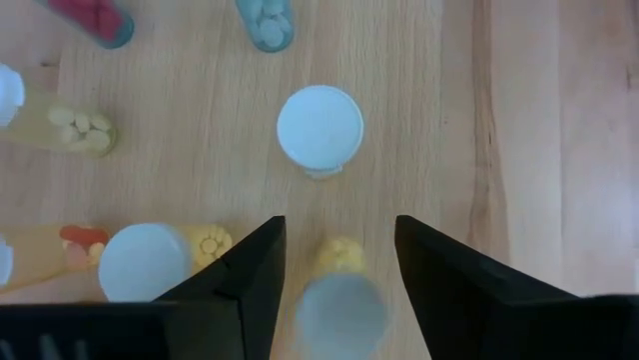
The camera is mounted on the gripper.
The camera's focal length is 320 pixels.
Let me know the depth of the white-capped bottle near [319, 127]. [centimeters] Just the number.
9.7
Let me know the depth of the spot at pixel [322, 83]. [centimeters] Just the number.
16.2
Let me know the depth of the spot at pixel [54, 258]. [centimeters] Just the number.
12.6
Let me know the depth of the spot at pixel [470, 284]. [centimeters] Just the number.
6.8
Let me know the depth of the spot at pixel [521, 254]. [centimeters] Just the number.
19.5
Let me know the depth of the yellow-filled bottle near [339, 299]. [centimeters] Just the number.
9.2
